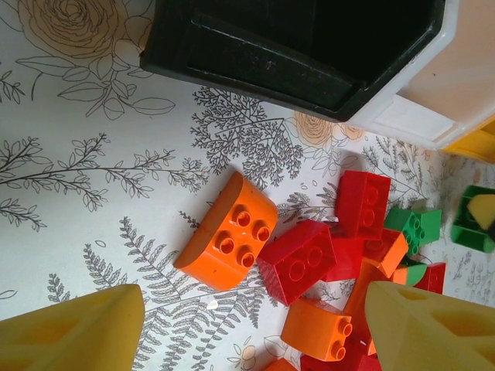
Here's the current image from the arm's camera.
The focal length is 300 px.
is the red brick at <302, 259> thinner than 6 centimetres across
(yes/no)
yes
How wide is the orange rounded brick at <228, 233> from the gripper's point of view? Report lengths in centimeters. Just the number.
3.6
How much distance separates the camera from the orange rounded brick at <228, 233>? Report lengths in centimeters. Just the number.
15.6
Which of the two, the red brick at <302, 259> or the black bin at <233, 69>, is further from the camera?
red brick
